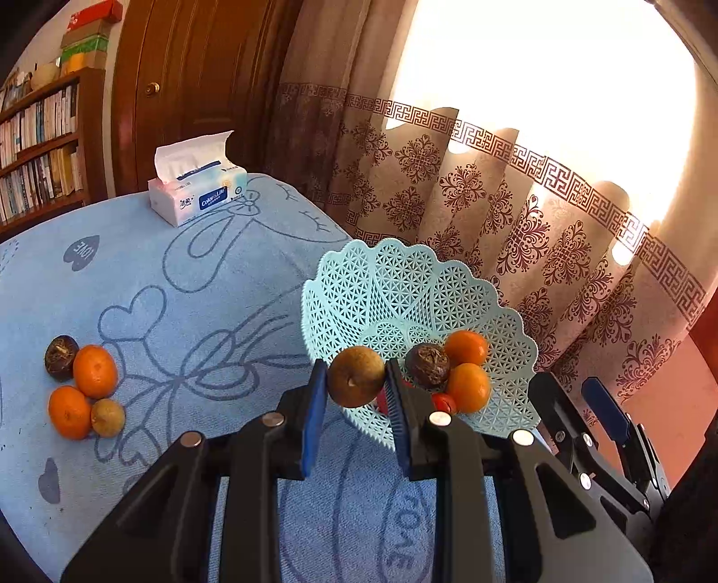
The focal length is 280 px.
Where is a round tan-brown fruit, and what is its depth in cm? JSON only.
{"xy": [356, 376], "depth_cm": 10.8}
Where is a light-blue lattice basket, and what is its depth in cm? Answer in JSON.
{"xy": [404, 287], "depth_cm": 28.0}
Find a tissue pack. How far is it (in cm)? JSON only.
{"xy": [198, 189], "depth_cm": 29.3}
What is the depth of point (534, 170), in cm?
38.2
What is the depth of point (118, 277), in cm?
21.0
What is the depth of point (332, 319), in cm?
22.2
